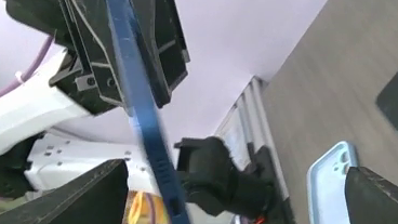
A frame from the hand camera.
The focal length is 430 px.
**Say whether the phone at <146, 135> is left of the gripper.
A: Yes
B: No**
A: Yes

